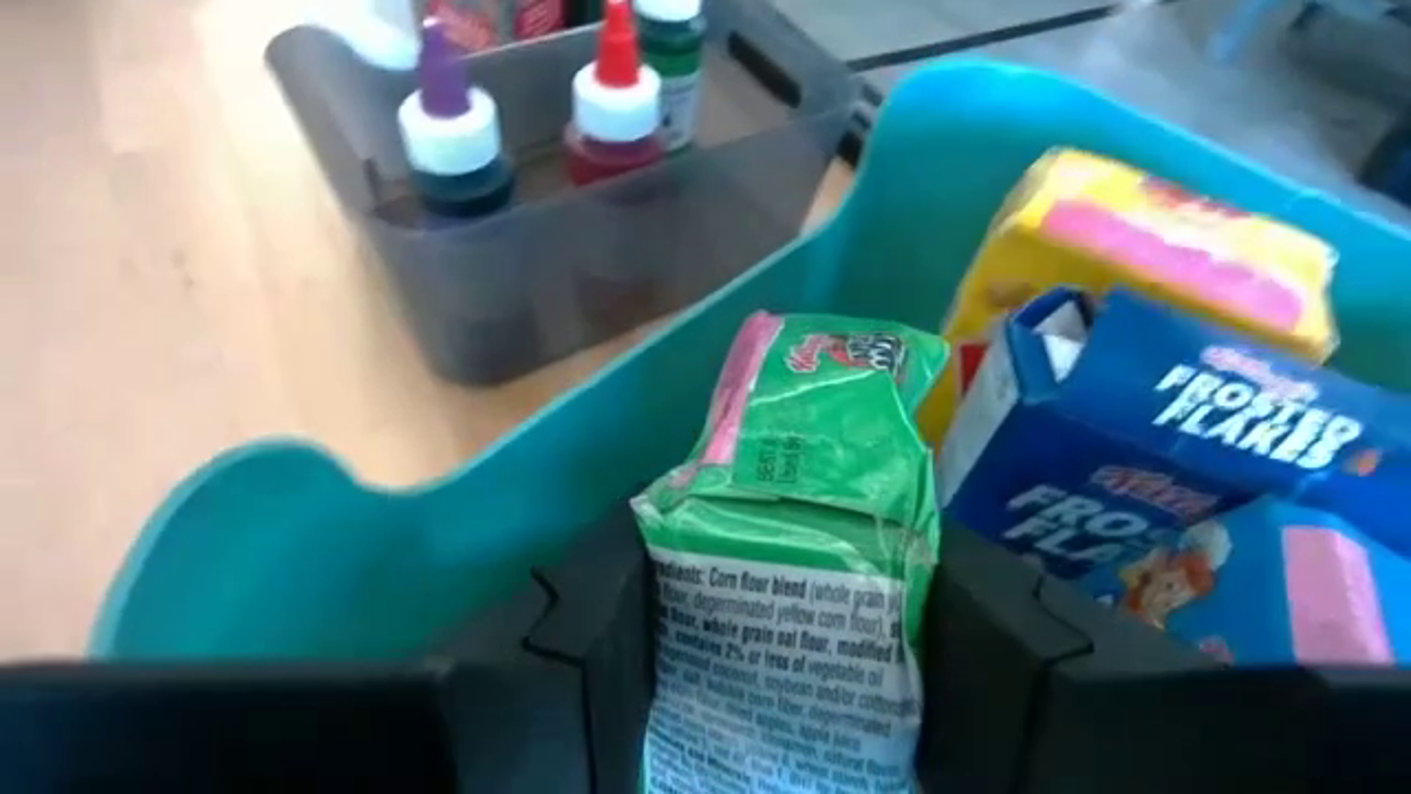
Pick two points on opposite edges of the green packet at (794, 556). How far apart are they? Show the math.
Real size ≈ 3.2 cm
Edges: (651, 551), (936, 561)
Size in the image = √((936 − 651)² + (561 − 551)²) = 285 px
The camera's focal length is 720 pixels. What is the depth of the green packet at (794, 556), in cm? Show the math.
Distance from the camera = focal length × real size ÷ size in the image = 720 × 3.2 ÷ 285 = 8.1 cm
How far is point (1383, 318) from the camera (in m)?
0.195
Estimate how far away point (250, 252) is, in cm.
30.6
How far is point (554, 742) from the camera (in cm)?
5.3
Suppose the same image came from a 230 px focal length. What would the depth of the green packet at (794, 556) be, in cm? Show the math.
Distance from the camera = focal length × real size ÷ size in the image = 230 × 3.2 ÷ 285 = 2.6 cm
